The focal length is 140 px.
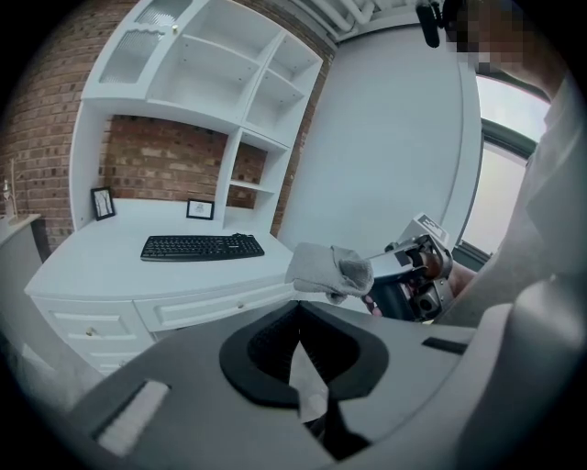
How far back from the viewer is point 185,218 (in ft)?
2.181

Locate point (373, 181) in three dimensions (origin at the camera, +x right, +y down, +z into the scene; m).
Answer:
(0.446, -0.299, 0.707)

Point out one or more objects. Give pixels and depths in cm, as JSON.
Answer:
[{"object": "keyboard", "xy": [202, 245], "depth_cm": 45.9}, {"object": "cloth", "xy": [331, 272], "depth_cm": 14.1}]

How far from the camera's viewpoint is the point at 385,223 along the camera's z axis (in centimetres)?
67.7

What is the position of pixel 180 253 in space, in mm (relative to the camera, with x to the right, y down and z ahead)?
(-380, 67, 376)

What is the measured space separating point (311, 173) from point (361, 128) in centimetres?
48.3

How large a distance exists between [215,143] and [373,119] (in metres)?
0.987

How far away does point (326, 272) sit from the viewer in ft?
0.462

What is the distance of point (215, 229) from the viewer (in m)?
0.668

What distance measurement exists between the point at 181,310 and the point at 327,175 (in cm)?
103.9

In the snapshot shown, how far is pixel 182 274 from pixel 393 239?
91.5 cm

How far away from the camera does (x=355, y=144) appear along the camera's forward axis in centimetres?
75.9

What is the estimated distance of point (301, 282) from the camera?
13.6 cm

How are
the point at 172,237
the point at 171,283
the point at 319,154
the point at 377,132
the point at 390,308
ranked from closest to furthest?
the point at 390,308, the point at 171,283, the point at 172,237, the point at 377,132, the point at 319,154

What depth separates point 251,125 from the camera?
1.700 ft

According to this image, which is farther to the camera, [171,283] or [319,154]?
[319,154]

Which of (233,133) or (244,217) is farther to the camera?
(244,217)

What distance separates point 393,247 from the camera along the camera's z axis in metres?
0.209
